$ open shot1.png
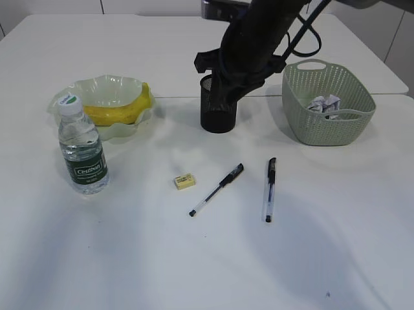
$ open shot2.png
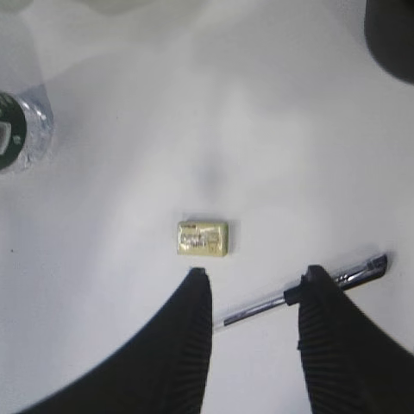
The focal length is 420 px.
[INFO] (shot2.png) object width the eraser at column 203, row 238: 1 in
